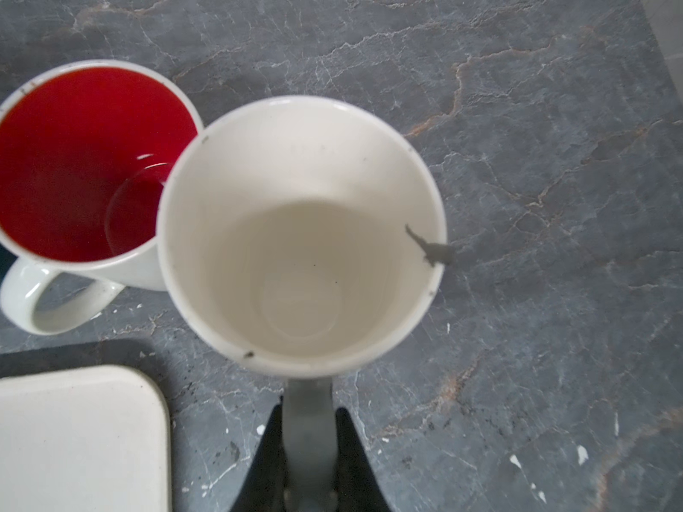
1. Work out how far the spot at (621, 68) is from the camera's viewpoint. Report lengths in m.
~0.286m
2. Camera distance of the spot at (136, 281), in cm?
~12.7cm
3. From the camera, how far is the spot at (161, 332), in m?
~0.167m
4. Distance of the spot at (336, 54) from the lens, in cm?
~23.2cm
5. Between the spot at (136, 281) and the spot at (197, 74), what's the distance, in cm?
~16.1cm
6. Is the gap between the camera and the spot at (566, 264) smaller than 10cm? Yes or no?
No
